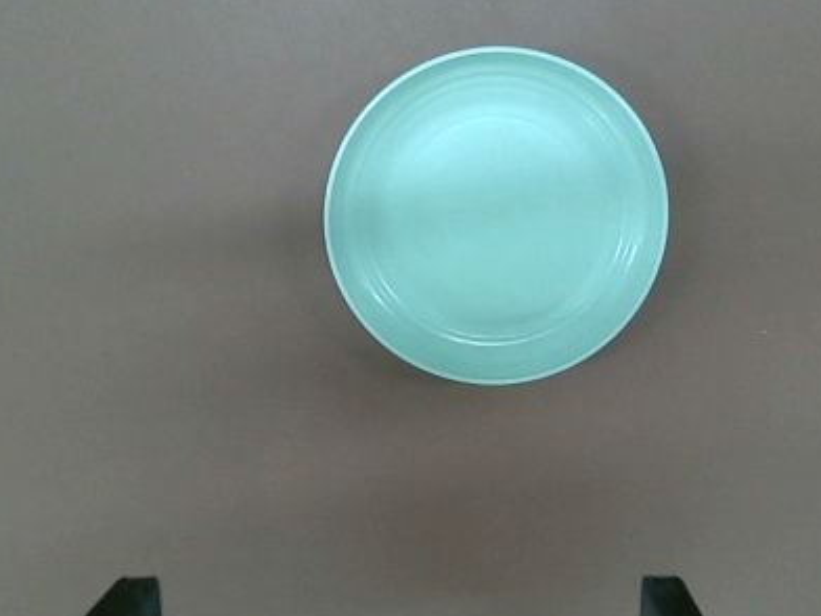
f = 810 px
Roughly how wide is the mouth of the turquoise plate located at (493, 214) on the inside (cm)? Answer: 19 cm
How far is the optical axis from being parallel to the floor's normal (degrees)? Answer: 18°
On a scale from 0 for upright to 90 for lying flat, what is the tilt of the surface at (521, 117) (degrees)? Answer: 85°
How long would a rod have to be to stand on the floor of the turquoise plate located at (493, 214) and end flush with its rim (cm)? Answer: 2 cm
